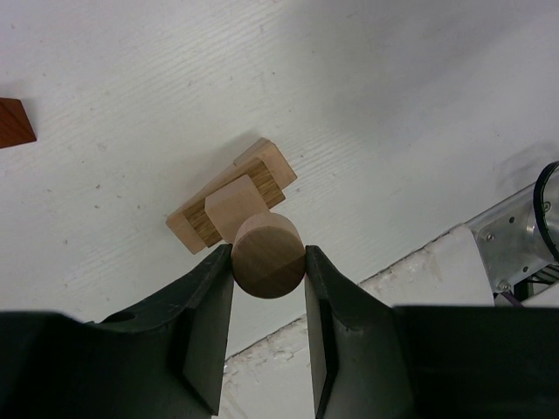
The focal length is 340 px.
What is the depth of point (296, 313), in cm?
31.3
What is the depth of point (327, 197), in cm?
28.8
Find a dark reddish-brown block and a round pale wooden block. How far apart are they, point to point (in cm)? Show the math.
Dark reddish-brown block: pixel (12, 125), depth ≈ 22.0 cm
Round pale wooden block: pixel (265, 262), depth ≈ 13.1 cm
Offset across the image ≈ 18.7 cm
Depth offset = 22.0 − 13.1 = 8.9 cm
Total distance = √(offset across the image² + depth offset²) = √(18.7² + 8.9²) = 20.7 cm
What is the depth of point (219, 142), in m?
0.259
